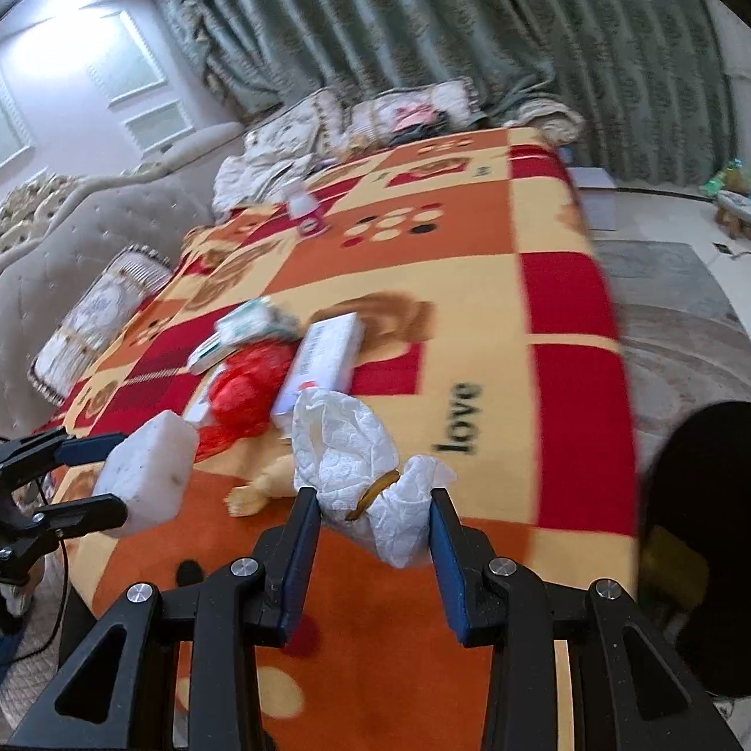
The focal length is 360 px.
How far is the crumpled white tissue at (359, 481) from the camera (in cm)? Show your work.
Physical size: about 3.7 cm
Endpoints: (328, 523), (391, 438)
Size in pixels = sqrt((391 - 328)^2 + (523 - 438)^2) = 106 px
Distance = focal length * physical size / size in pixels = 360 * 3.7 / 106 = 12.6 cm
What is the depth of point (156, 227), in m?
1.223
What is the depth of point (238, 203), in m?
1.342
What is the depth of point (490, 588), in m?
0.070
